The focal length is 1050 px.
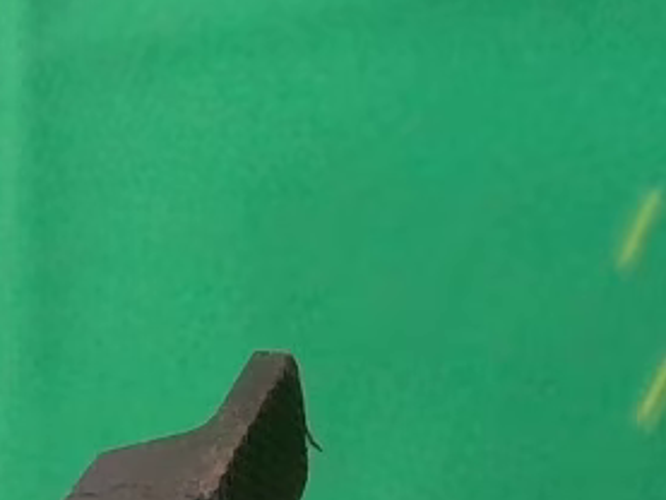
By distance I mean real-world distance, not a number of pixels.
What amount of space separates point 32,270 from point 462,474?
21.6cm

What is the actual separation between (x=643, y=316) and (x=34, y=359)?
0.266 m

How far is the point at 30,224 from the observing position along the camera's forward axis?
1.666ft

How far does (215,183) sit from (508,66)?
136 millimetres

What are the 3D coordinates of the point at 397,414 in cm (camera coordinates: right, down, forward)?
(2.7, 6.6, 42.4)

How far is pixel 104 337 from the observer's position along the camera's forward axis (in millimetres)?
483

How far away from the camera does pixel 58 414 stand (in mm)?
484

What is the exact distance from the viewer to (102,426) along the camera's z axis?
475mm

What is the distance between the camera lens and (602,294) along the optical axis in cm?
40.1

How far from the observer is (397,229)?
17.34 inches

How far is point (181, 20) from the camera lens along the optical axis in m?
0.502

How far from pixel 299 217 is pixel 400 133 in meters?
0.055

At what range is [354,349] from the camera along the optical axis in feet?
1.433

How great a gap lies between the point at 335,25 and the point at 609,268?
0.162 metres

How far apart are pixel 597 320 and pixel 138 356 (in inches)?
7.81

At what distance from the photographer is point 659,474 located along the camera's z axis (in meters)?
0.379

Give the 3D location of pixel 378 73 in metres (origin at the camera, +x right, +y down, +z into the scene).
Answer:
(0.022, -0.075, 0.459)

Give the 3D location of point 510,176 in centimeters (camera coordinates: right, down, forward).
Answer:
(7.3, -3.0, 42.6)
